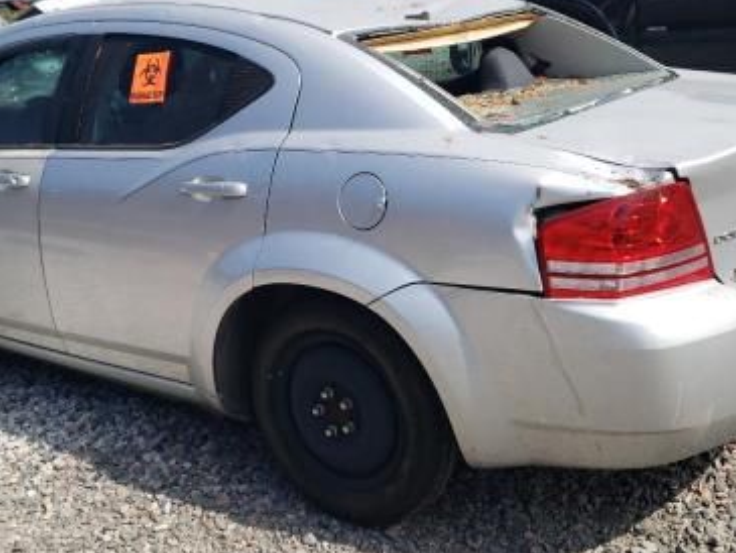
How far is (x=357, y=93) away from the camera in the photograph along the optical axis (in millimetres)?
3007

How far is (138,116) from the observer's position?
3.51m

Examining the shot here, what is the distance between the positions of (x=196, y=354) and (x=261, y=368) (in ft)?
0.83

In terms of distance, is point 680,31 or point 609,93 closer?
point 609,93

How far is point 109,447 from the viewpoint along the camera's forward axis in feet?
12.5

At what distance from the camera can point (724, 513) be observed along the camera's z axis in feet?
10.3

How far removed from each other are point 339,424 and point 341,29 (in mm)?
1238

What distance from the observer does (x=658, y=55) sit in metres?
7.63

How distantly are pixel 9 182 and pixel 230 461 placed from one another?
4.35 ft

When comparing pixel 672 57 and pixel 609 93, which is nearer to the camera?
pixel 609 93

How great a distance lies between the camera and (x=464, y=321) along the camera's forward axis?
2736 millimetres

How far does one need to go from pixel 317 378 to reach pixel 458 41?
1344 mm

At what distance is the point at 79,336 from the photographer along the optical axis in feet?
12.3

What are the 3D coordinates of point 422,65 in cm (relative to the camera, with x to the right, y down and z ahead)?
(19, -73, 357)

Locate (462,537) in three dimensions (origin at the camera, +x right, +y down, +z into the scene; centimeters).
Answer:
(28, 78, 311)

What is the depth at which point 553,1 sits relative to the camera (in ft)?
25.7

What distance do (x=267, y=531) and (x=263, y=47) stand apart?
1.52 meters

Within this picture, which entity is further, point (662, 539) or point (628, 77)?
point (628, 77)

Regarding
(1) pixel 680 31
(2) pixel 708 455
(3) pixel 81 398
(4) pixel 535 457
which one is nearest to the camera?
(4) pixel 535 457

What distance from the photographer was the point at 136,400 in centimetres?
418

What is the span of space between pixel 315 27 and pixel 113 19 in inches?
34.2

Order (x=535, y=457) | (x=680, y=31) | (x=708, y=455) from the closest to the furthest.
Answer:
1. (x=535, y=457)
2. (x=708, y=455)
3. (x=680, y=31)

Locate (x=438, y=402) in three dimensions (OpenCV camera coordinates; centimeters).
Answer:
(20, 35, 291)
